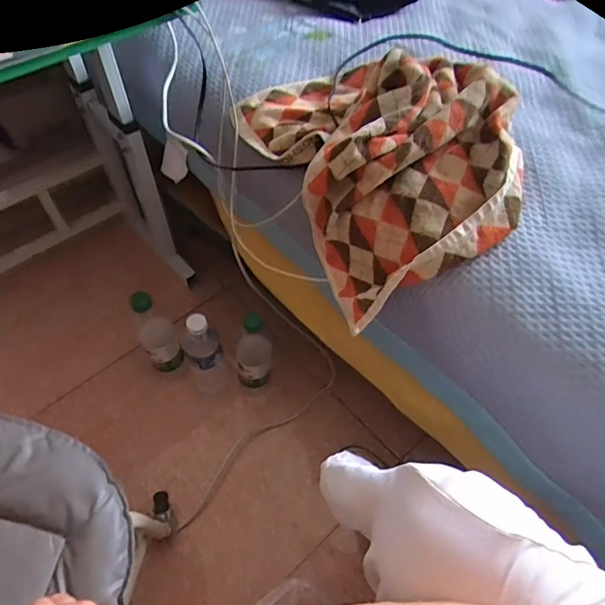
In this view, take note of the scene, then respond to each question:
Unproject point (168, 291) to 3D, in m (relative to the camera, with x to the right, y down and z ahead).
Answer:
(-0.290, -0.023, 1.028)

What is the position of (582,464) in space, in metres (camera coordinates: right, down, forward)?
(0.295, 0.171, 0.499)

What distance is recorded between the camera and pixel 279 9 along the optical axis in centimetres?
79.4

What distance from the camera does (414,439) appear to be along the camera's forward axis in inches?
33.85

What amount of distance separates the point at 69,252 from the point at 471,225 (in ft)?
2.956

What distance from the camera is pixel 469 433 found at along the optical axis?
2.044 ft

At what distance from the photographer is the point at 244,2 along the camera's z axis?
0.808 meters

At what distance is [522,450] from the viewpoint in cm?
56.0

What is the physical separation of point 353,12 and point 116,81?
1.296 ft

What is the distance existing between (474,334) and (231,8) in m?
0.667

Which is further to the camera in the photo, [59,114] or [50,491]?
[59,114]

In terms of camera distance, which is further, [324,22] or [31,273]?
[31,273]

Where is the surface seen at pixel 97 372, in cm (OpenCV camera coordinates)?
(-40.6, 13.8, 93.9)

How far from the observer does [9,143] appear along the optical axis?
0.984 m

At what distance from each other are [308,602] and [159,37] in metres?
0.791

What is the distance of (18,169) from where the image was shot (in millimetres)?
1015

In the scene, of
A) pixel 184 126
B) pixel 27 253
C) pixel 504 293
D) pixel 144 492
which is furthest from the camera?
pixel 27 253

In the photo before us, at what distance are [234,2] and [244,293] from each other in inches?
21.11

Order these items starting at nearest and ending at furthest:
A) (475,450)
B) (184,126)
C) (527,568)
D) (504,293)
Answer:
(527,568) → (504,293) → (475,450) → (184,126)

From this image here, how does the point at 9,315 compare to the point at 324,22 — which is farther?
the point at 9,315

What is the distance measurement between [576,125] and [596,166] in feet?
0.301

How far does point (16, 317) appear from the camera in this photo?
1009mm

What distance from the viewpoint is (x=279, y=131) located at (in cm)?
63.0
